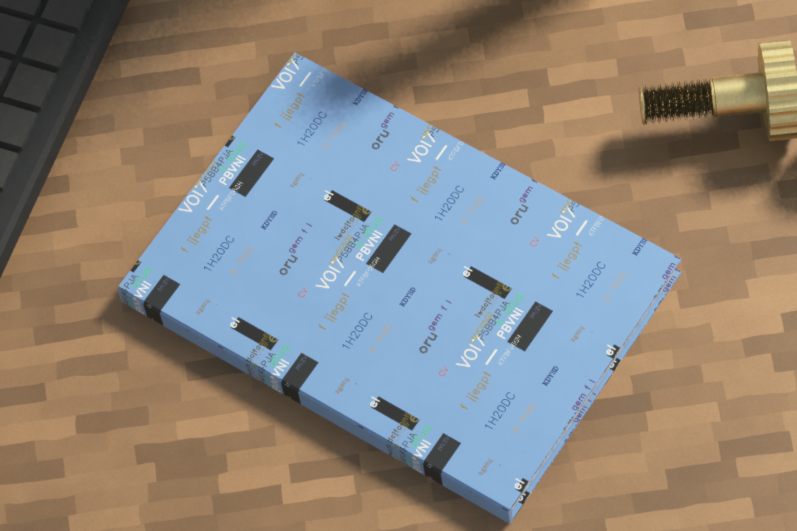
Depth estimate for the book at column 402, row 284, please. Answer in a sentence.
Along the camera's viewing axis, the book at column 402, row 284 is 4.4 ft out.

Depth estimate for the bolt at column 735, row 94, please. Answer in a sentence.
Along the camera's viewing axis, the bolt at column 735, row 94 is 4.4 ft out.

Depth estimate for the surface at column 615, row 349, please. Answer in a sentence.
Along the camera's viewing axis, the surface at column 615, row 349 is 4.3 ft out.

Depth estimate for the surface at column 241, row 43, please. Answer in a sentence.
Along the camera's viewing axis, the surface at column 241, row 43 is 4.6 ft out.

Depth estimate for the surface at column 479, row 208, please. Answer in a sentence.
Along the camera's viewing axis, the surface at column 479, row 208 is 4.4 ft out.

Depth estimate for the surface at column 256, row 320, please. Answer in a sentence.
Along the camera's viewing axis, the surface at column 256, row 320 is 4.4 ft out.

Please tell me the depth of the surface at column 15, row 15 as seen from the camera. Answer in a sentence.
The photo places the surface at column 15, row 15 at a depth of 4.6 ft.

